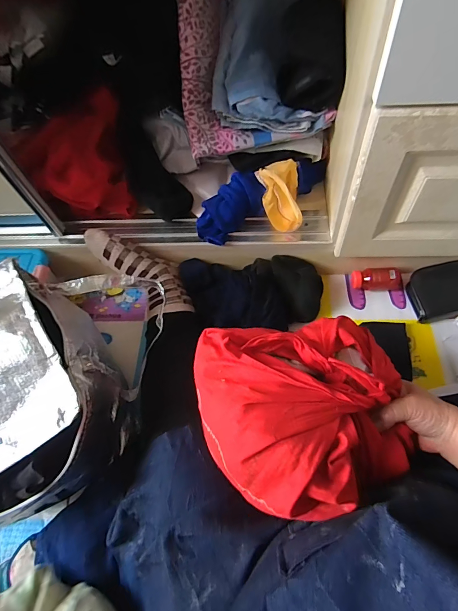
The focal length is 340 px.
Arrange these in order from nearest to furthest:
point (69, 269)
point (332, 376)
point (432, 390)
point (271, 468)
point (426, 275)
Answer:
point (271, 468) < point (332, 376) < point (432, 390) < point (426, 275) < point (69, 269)

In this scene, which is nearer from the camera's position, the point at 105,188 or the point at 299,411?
the point at 299,411

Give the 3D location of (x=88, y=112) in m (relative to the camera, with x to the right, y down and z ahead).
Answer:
(-0.258, -0.357, 0.673)

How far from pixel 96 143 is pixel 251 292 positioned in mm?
409

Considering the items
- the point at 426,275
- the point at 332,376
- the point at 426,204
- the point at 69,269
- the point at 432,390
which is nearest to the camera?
the point at 332,376

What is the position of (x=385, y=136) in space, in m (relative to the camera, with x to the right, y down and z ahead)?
(0.208, -0.222, 0.440)

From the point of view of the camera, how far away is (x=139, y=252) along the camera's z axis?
68.6cm

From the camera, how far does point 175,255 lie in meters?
0.72

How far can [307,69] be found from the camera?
0.54 m

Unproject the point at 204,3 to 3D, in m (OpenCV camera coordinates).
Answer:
(-0.038, -0.498, 0.582)

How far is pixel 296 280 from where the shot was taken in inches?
26.04

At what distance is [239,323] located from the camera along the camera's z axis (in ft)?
2.02

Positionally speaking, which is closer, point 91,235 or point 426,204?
point 426,204

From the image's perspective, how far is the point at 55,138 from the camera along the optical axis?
0.66 metres

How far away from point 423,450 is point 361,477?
0.11m

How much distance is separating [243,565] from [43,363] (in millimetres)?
347

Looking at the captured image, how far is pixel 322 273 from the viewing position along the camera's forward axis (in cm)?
74.0

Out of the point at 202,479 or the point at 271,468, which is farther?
the point at 202,479

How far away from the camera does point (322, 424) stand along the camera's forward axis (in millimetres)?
366

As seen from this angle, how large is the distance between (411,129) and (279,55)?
0.27 meters

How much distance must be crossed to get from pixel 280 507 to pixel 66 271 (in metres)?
0.64

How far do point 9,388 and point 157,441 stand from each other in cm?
19.7

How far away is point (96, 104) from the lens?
2.217 feet
